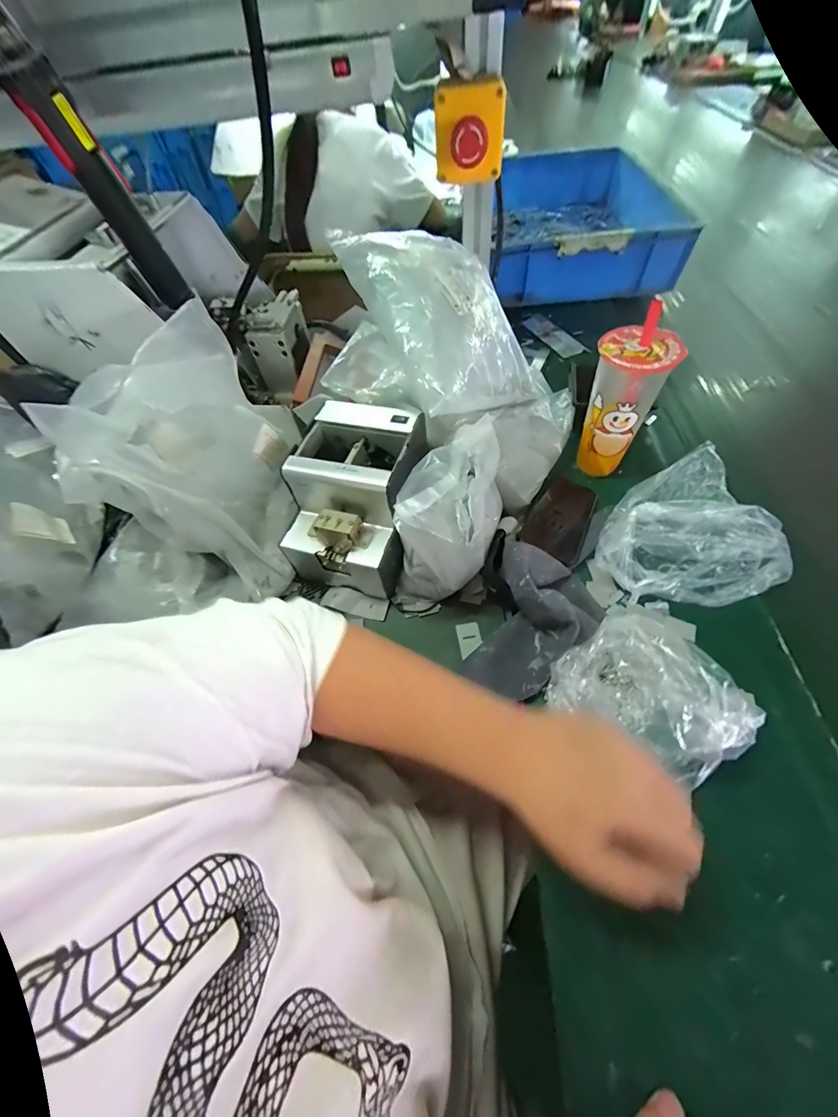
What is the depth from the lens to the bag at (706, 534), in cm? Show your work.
Opposite edges: (639, 483), (741, 600)
Physical size across the view ≈ 18.3 cm
Size in pixels = √((741 - 639)² + (600 - 483)²) = 155 px
Focal length ≈ 380 px
Distance from the camera = focal length · physical size / size in pixels = 380 · 18.3 / 155 = 44.9 cm
